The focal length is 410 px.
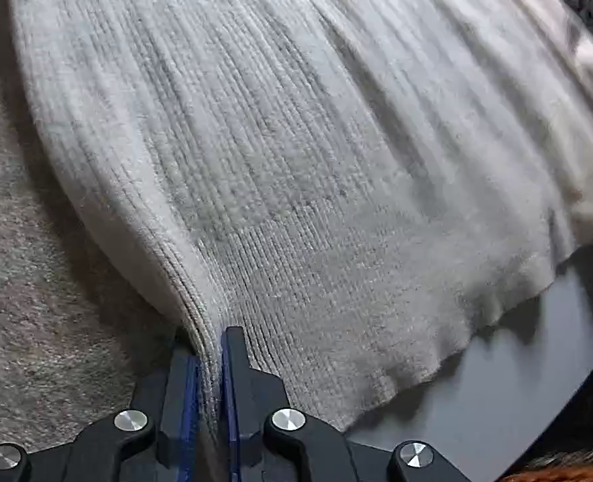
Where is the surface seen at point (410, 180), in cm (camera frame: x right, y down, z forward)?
(4.7, -2.4, 16.4)

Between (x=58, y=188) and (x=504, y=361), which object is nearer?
(x=58, y=188)

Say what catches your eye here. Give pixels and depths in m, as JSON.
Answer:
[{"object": "cream sweater", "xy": [251, 78], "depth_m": 0.147}, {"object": "round grey table", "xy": [518, 380], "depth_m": 0.169}]

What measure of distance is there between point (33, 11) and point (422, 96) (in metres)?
0.172

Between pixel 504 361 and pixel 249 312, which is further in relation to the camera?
pixel 504 361

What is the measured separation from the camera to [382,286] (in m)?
0.147

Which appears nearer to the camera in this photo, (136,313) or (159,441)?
(159,441)

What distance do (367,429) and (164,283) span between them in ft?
0.304

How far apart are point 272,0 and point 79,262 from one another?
0.138 metres

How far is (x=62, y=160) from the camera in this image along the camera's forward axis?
11.2 centimetres

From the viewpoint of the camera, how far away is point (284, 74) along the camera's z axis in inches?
6.01

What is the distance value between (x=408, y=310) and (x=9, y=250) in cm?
14.0

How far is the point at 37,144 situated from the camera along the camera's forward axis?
118 mm

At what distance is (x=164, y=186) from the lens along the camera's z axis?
4.90 inches

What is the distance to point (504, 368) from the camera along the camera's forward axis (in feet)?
0.551

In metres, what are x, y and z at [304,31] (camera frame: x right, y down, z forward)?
(0.007, -0.090, 0.163)

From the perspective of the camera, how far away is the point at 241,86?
145 mm

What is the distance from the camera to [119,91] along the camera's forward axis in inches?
4.96
